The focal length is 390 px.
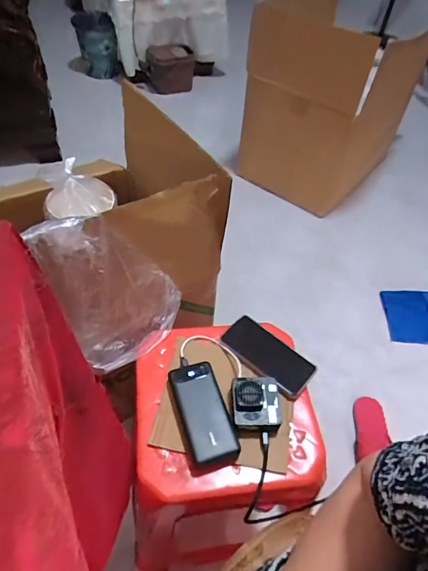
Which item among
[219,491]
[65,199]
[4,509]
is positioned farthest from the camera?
[65,199]

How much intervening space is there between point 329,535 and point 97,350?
51.6 cm

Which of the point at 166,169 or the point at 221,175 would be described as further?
the point at 166,169

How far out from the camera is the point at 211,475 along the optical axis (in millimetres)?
563

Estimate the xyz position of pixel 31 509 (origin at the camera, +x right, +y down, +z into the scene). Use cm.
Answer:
(-11.0, 13.5, 23.4)

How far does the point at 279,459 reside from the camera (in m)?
0.580

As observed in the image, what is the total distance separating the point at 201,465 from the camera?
21.87 inches

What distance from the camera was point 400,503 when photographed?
0.243 meters

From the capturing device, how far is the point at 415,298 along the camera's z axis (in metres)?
1.326

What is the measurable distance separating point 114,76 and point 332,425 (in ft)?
8.016

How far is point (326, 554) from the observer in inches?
12.40

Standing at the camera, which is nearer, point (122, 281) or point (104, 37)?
point (122, 281)

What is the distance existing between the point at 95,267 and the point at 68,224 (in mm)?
85

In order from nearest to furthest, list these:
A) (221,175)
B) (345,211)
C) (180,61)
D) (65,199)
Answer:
(221,175) → (65,199) → (345,211) → (180,61)

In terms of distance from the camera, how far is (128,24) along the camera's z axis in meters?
2.263

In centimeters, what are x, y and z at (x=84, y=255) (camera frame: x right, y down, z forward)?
(-20.2, -4.7, 60.7)

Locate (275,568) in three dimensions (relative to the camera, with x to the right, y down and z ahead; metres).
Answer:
(0.061, 0.280, 0.383)

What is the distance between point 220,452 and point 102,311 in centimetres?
31.9

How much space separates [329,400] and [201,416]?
66.8 centimetres

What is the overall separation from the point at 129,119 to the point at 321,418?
94.7 centimetres

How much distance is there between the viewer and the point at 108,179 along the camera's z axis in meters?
1.112

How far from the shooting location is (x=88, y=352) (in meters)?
0.726
